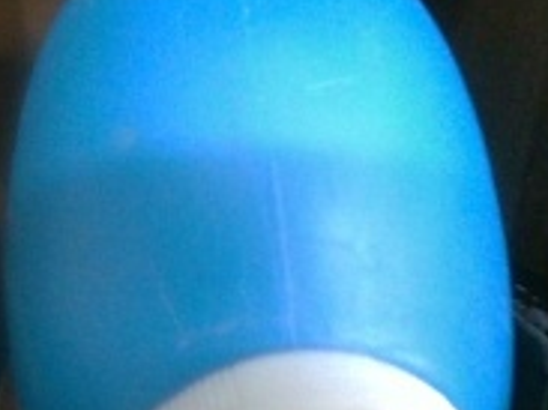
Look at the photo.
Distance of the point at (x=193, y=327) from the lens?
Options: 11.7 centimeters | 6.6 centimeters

6.6 centimeters

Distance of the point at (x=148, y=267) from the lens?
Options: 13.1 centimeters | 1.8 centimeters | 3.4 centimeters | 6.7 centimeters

6.7 centimeters

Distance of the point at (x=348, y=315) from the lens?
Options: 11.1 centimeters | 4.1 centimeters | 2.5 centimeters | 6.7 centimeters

6.7 centimeters

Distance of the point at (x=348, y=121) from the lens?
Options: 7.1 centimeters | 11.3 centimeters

7.1 centimeters

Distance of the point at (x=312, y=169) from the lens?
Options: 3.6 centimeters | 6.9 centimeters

6.9 centimeters

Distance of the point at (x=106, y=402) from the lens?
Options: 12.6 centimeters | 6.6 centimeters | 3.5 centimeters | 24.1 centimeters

6.6 centimeters

